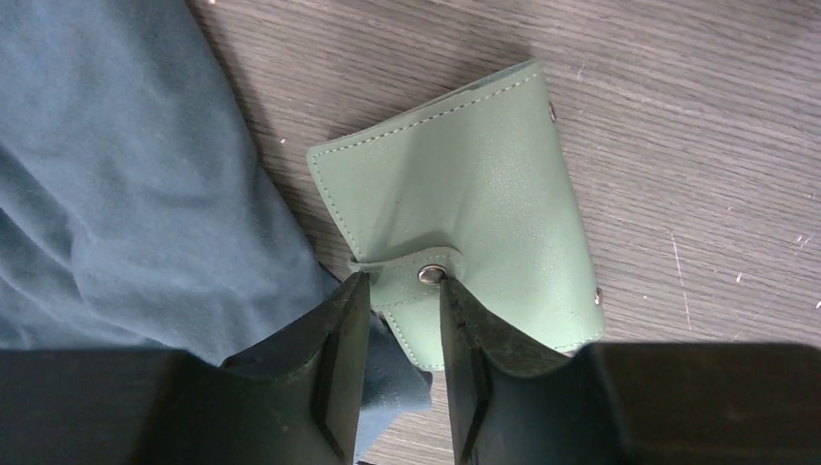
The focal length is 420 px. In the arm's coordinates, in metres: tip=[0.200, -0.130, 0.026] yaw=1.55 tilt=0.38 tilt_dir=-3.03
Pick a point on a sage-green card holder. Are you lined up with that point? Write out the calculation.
Sage-green card holder: at (445, 189)
Where the gripper would land: (403, 285)
Offset right in the picture ~ 0.013 m
Offset up in the picture ~ 0.037 m
Picture right, in the arm's axes = (cos(yaw), sin(yaw)) = (cos(1.55), sin(1.55)) = (0.021, 1.000)
Picture up, in the arm's axes = (-sin(yaw), cos(yaw)) = (-1.000, 0.021)
Move = offset right * picture right + offset up * picture up = 0.013 * (0.021, 1.000) + 0.037 * (-1.000, 0.021) = (-0.037, 0.014) m
New position = tip + move = (0.200, -0.130) + (-0.037, 0.014) = (0.163, -0.116) m
Length of the move = sqrt((-0.037)**2 + 0.014**2) = 0.040 m
Lined up (within 0.02 m)? 0.040 >= 0.02, so no
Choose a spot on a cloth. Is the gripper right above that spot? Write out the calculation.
Cloth: at (158, 257)
Where the gripper would land: (403, 285)
Offset right in the picture ~ -0.088 m
Offset up in the picture ~ 0.009 m
Picture right, in the arm's axes = (cos(yaw), sin(yaw)) = (cos(1.55), sin(1.55)) = (0.021, 1.000)
Picture up, in the arm's axes = (-sin(yaw), cos(yaw)) = (-1.000, 0.021)
Move = offset right * picture right + offset up * picture up = -0.088 * (0.021, 1.000) + 0.009 * (-1.000, 0.021) = (-0.011, -0.088) m
New position = tip + move = (0.200, -0.130) + (-0.011, -0.088) = (0.189, -0.218) m
Length of the move = sqrt((-0.011)**2 + (-0.088)**2) = 0.089 m
Lined up (within 0.02 m)? 0.089 >= 0.02, so no
